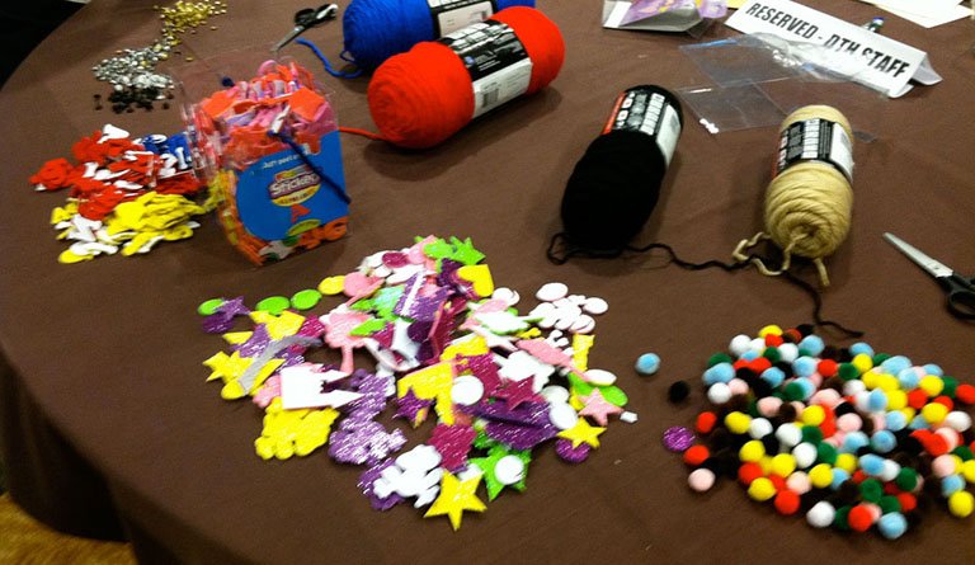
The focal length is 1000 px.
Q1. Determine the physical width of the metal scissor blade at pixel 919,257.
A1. 1.3 cm.

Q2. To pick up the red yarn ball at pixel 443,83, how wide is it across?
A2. 10.0 cm.

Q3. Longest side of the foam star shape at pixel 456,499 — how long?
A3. 5.6 cm.

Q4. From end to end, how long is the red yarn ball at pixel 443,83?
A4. 23.5 cm.

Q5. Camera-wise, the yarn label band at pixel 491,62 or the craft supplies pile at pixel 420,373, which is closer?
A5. The craft supplies pile.

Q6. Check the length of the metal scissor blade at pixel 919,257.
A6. 8.2 cm.

